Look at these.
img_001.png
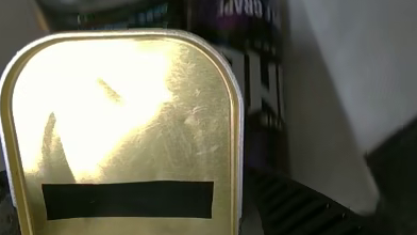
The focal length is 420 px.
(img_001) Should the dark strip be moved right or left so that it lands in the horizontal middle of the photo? right
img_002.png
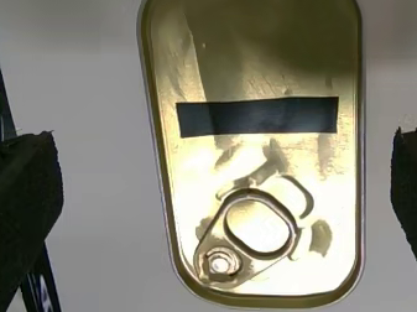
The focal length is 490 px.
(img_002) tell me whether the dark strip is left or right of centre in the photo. right
